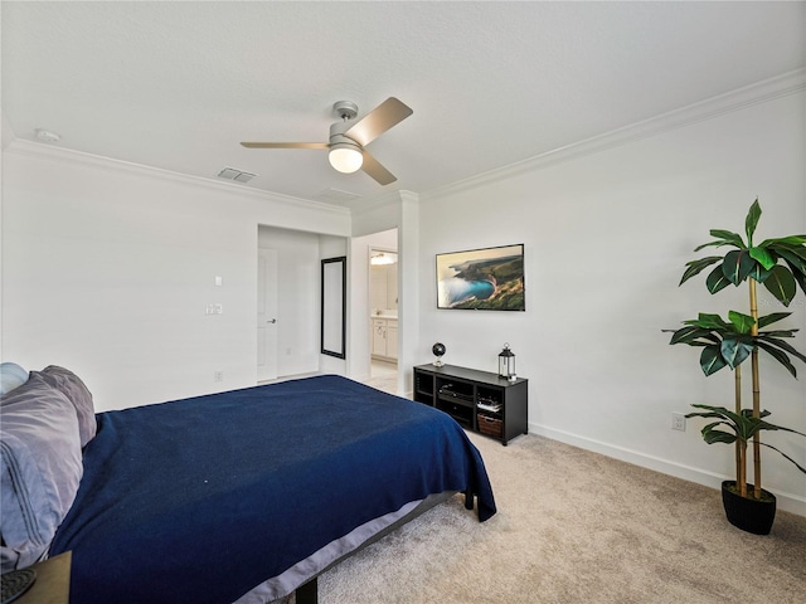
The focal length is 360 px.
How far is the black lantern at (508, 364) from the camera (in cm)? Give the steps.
Edge pixels: (507, 343), (507, 380)
True size ≈ 35.7 cm
Size in pixels = 380 - 343 = 37 px
Distance = focal length * true size / size in pixels = 360 * 35.7 / 37 = 347.4 cm
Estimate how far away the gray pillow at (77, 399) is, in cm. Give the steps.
Edge pixels: (46, 366), (95, 435)
True size ≈ 40.1 cm
Size in pixels = sqrt((95 - 46)^2 + (435 - 366)^2) = 85 px
Distance = focal length * true size / size in pixels = 360 * 40.1 / 85 = 169.8 cm
